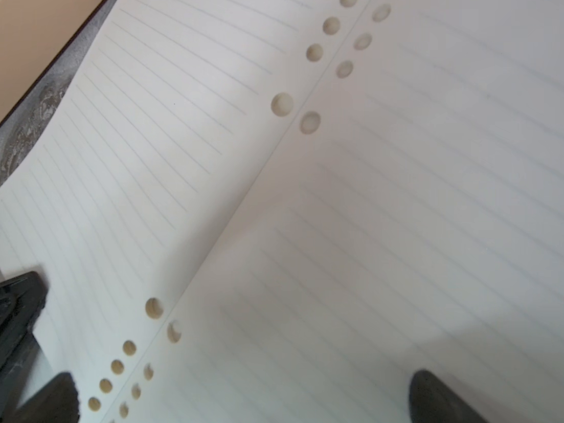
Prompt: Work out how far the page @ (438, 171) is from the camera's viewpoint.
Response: 10.5 centimeters

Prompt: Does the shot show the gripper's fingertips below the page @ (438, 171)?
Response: yes

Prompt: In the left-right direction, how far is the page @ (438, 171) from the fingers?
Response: right 5.8 centimeters

